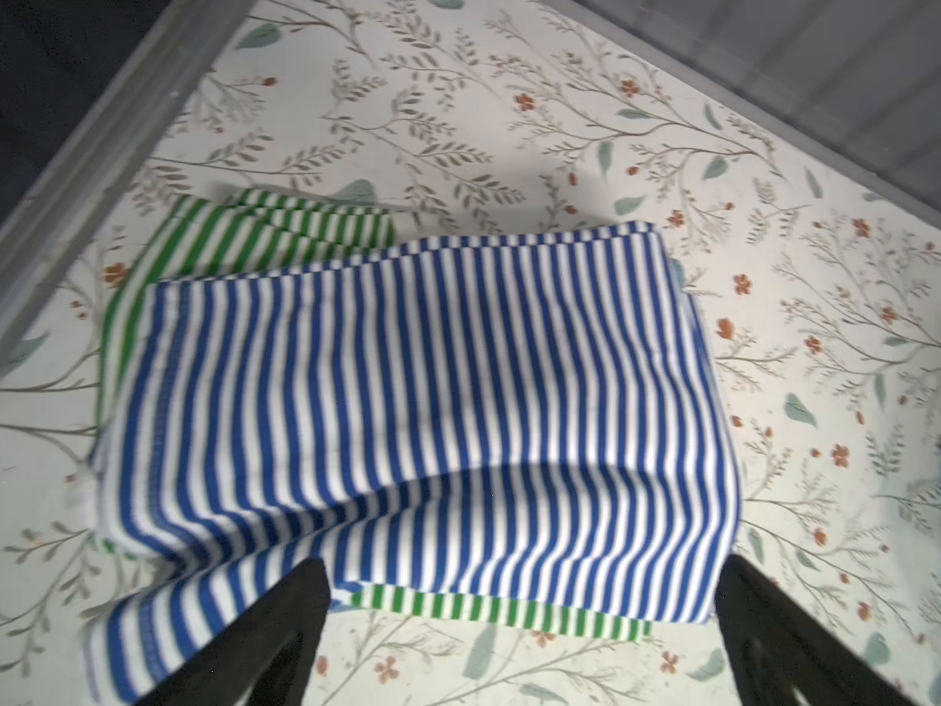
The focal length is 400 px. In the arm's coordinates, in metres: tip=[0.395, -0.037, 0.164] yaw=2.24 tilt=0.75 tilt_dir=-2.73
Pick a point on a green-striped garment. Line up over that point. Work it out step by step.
Green-striped garment: pixel (297, 227)
Spot straight below the gripper: (477, 528)
Gap right in the picture ~ -0.099 m
Gap up in the picture ~ 0.144 m
Picture right, in the arm's axes = (cos(yaw), sin(yaw)) = (cos(2.24), sin(2.24)) = (-0.620, 0.784)
Picture up, in the arm's axes = (-sin(yaw), cos(yaw)) = (-0.784, -0.620)
Move = gap right * picture right + gap up * picture up = -0.099 * (-0.620, 0.784) + 0.144 * (-0.784, -0.620) = (-0.052, -0.167) m
New position = tip + move = (0.395, -0.037) + (-0.052, -0.167) = (0.343, -0.204) m
Length of the move = sqrt((-0.052)**2 + (-0.167)**2) = 0.175 m
Lined up before the move (within 0.02 m)? 0.175 >= 0.02, so no
